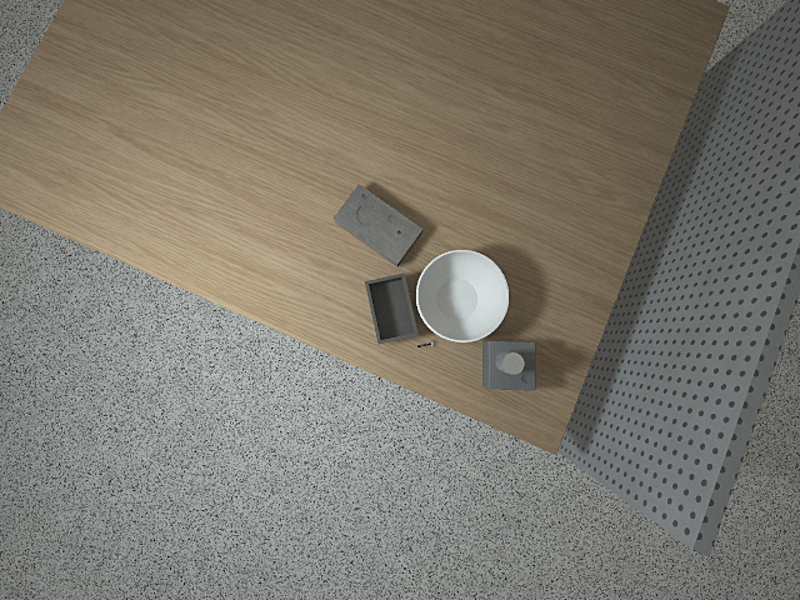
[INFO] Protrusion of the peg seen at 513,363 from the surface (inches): 2
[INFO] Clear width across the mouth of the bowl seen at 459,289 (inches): 6
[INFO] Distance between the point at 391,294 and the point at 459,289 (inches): 5
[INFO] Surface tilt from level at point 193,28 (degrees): 0
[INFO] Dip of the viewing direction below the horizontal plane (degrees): 85
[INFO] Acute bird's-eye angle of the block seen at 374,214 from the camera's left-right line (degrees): 36
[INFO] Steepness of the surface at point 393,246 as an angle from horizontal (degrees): 0
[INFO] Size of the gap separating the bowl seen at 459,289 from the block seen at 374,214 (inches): 2
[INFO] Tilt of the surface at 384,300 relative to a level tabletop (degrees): 0
